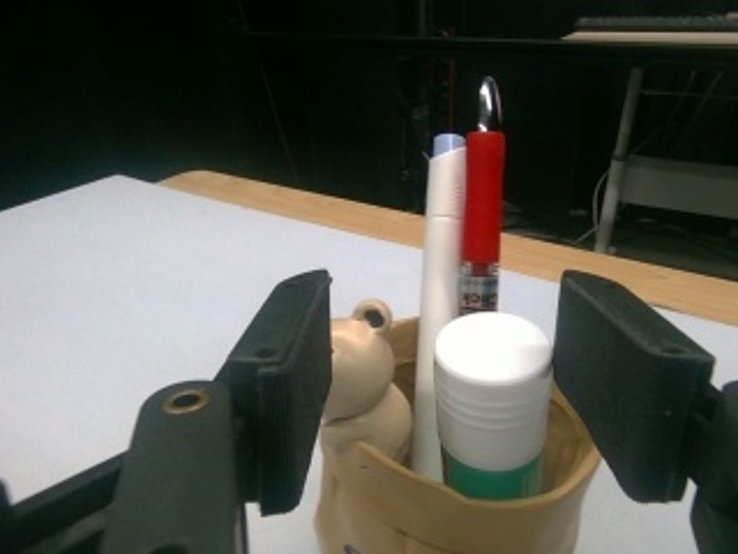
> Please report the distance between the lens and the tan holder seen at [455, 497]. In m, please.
0.109 meters
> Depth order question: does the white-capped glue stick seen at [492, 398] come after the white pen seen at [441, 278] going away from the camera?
No
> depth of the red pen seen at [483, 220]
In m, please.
0.143 meters
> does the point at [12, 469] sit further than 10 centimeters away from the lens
Yes
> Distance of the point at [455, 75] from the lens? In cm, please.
195.7 centimeters
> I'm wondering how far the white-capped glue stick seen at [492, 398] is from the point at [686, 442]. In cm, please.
3.1 centimeters
